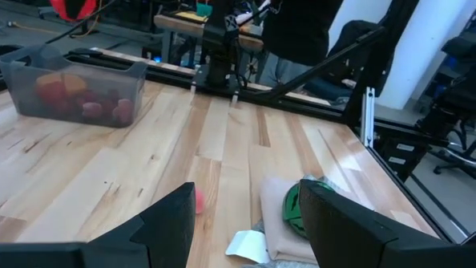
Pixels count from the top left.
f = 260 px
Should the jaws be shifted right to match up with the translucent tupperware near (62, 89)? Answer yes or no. No.
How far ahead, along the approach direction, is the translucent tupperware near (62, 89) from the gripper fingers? Something like 295 mm.
